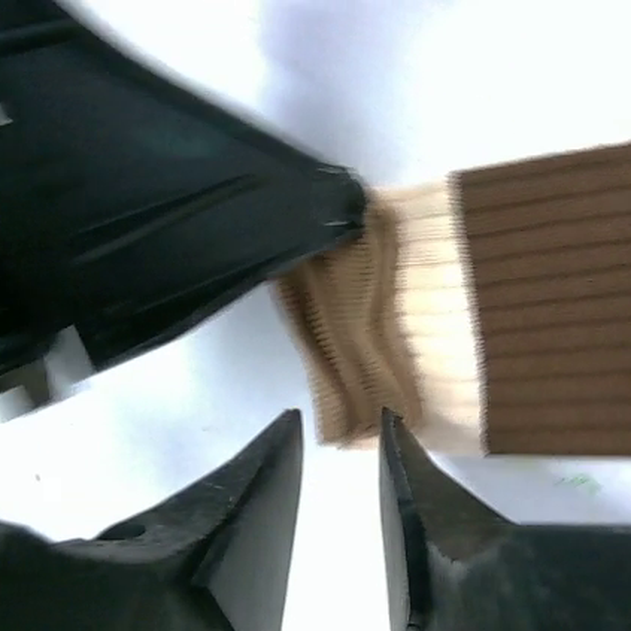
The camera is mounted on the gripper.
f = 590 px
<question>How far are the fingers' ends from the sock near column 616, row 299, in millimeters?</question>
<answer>74 mm</answer>
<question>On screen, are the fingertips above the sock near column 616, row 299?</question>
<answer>no</answer>
